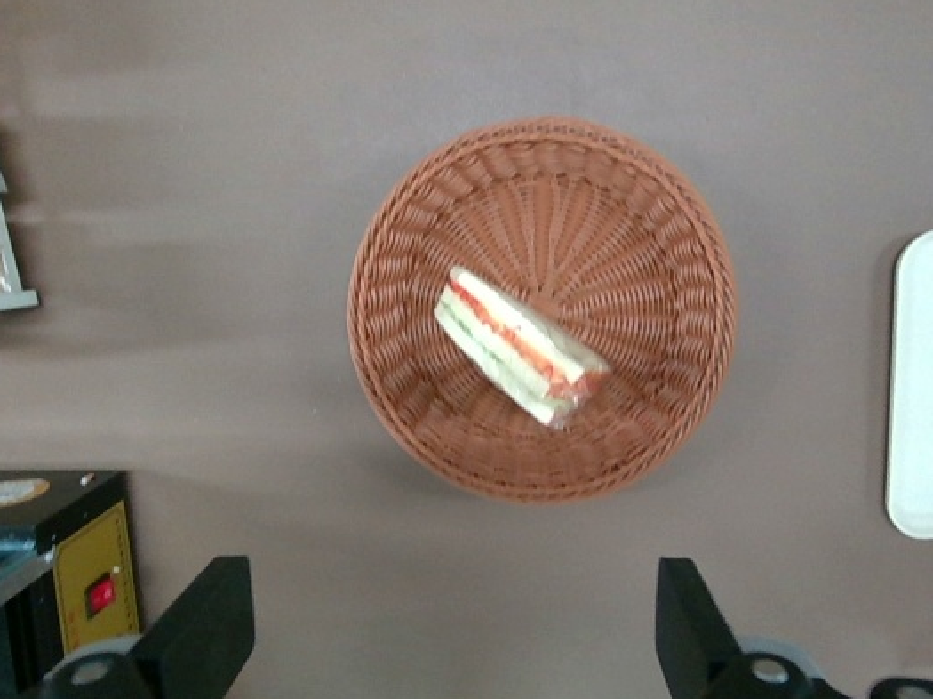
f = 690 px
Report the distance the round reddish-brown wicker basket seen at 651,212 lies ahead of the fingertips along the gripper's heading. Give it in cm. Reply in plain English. The along-axis distance from the fingertips to the round reddish-brown wicker basket seen at 651,212 works out to 38.8 cm.
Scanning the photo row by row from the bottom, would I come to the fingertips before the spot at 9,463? Yes.
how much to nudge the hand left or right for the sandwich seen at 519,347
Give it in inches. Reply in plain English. The side offset from the fingertips to the sandwich seen at 519,347 works out to 0.8 in to the right.
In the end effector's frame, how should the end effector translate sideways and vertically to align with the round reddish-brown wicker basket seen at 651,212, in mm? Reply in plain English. To line the gripper up with the round reddish-brown wicker basket seen at 651,212 in its own frame, it should move 122 mm to the right and 93 mm up.
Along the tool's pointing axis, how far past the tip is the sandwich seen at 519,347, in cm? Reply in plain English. Moving straight along its axis, the tool tip reaches the level of the sandwich seen at 519,347 after 31.7 cm.
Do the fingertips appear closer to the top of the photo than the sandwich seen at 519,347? No.
